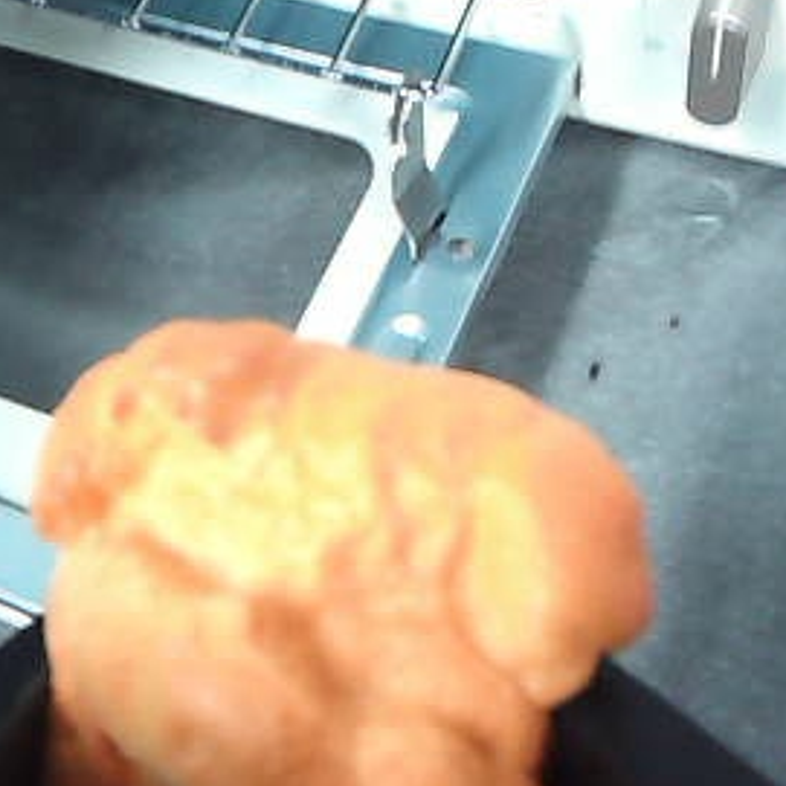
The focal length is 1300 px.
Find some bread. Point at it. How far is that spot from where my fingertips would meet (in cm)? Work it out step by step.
Where the fingertips would meet: pixel (297, 643), depth ≈ 12.3 cm
Bread: pixel (337, 622), depth ≈ 9.6 cm
Ahead = object depth - fingertip depth = 9.6 - 12.3 = -2.7 cm
Right of the fingertips ≈ 0.3 cm
Down from the fingertips ≈ -0.8 cm
Distance = √(ahead² + right² + down²) = √((-2.7)² + 0.3² + (-0.8)²) = 2.8 cm
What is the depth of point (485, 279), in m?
0.290
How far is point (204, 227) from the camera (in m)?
0.345
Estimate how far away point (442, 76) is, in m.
0.308
